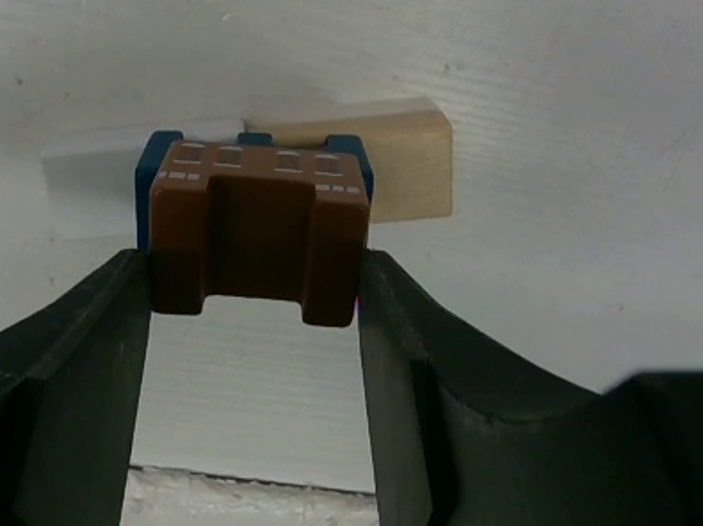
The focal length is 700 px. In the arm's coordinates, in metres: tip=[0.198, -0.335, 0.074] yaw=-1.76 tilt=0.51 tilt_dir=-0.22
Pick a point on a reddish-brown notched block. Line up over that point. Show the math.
Reddish-brown notched block: pixel (257, 221)
Going straight down, the gripper lands at: (247, 283)
Offset right in the picture ≈ 0.002 m
Offset up in the picture ≈ 0.015 m
Picture right, in the arm's axes = (cos(yaw), sin(yaw)) = (cos(-1.76), sin(-1.76)) = (-0.188, -0.982)
Picture up, in the arm's axes = (-sin(yaw), cos(yaw)) = (0.982, -0.188)
Move = offset right * picture right + offset up * picture up = 0.002 * (-0.188, -0.982) + 0.015 * (0.982, -0.188) = (0.014, -0.005) m
Goal = tip + move = (0.198, -0.335) + (0.014, -0.005) = (0.212, -0.340) m
Distance to move = sqrt(0.014^2 + (-0.005)^2) = 0.015 m
Lined up before the move (within 0.02 m)? 0.015 < 0.02, so yes
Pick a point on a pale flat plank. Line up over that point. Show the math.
Pale flat plank: pixel (397, 162)
Going straight down, the gripper lands at: (247, 283)
Offset right in the picture ≈ 0.045 m
Offset up in the picture ≈ 0.008 m
Picture right, in the arm's axes = (cos(yaw), sin(yaw)) = (cos(-1.76), sin(-1.76)) = (-0.188, -0.982)
Picture up, in the arm's axes = (-sin(yaw), cos(yaw)) = (0.982, -0.188)
Move = offset right * picture right + offset up * picture up = 0.045 * (-0.188, -0.982) + 0.008 * (0.982, -0.188) = (-0.001, -0.046) m
Goal = tip + move = (0.198, -0.335) + (-0.001, -0.046) = (0.197, -0.381) m
Distance to move = sqrt((-0.001)^2 + (-0.046)^2) = 0.046 m
Lined up before the move (within 0.02 m)? 0.046 >= 0.02, so no
